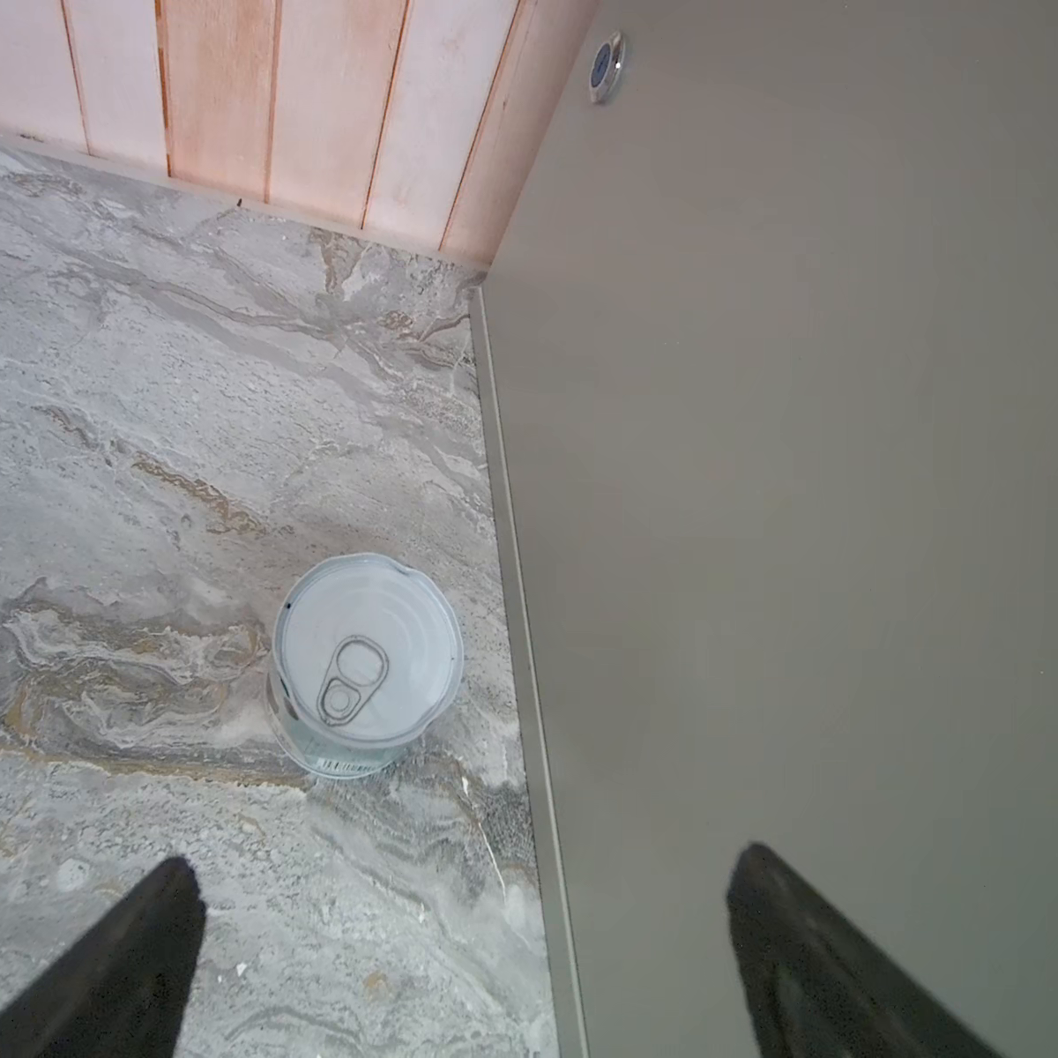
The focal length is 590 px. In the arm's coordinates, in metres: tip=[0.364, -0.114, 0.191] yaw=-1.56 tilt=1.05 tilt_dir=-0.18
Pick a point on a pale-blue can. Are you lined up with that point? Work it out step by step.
Pale-blue can: at (368, 668)
Going straight down, the gripper lands at: (318, 920)
Offset right in the image ~ 0.002 m
Offset up in the image ~ 0.077 m
Image right, in the arm's axes = (cos(yaw), sin(yaw)) = (cos(-1.56), sin(-1.56)) = (0.011, -1.000)
Image up, in the arm's axes = (-sin(yaw), cos(yaw)) = (1.000, 0.011)
Move = offset right * image right + offset up * image up = 0.002 * (0.011, -1.000) + 0.077 * (1.000, 0.011) = (0.077, -0.001) m
Goal = tip + move = (0.364, -0.114) + (0.077, -0.001) = (0.441, -0.115) m
Distance to move = sqrt(0.077**2 + (-0.001)**2) = 0.077 m
Lined up (within 0.02 m)? 0.077 >= 0.02, so no
